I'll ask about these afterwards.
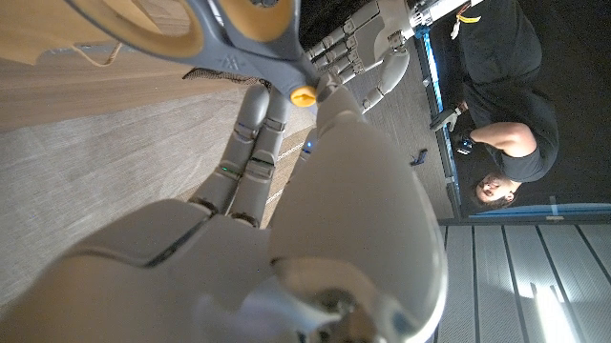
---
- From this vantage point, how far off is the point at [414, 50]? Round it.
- 1.67 metres
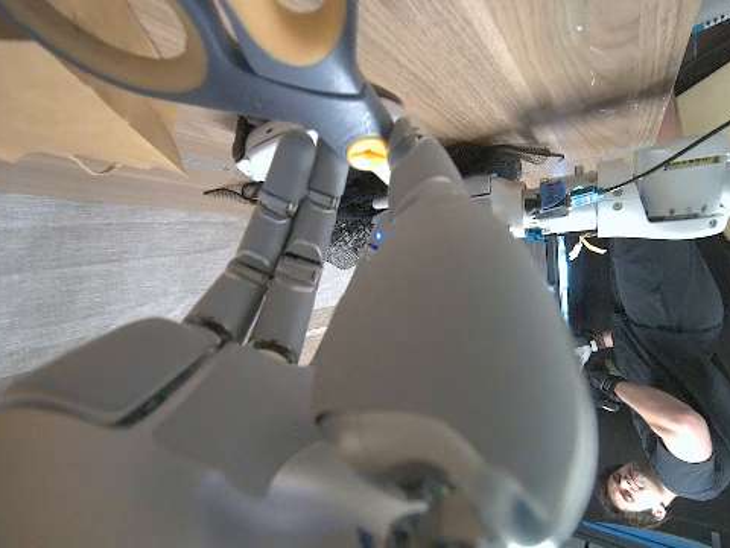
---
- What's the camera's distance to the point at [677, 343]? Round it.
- 1.32 metres
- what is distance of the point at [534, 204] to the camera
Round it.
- 0.38 metres
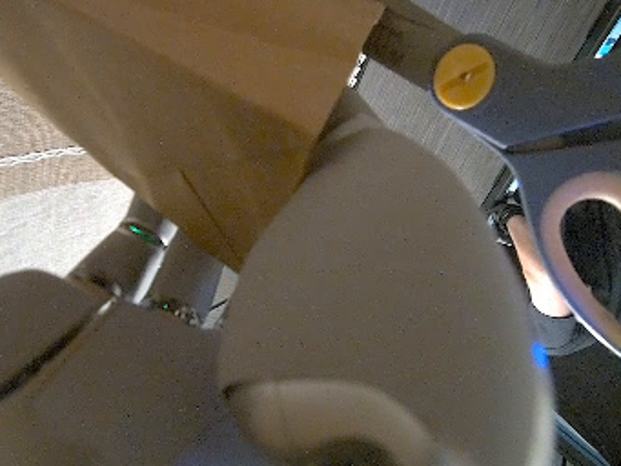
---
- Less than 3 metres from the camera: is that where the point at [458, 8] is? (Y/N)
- Y
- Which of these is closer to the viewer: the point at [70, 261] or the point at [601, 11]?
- the point at [70, 261]
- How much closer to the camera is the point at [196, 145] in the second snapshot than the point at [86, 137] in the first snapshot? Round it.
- 0.08 metres
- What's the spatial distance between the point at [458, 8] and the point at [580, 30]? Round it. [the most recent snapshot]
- 0.46 metres
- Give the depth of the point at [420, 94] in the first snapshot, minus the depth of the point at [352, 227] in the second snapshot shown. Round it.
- 1.24 metres
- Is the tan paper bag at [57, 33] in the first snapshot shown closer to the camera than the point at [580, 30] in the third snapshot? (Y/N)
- Y
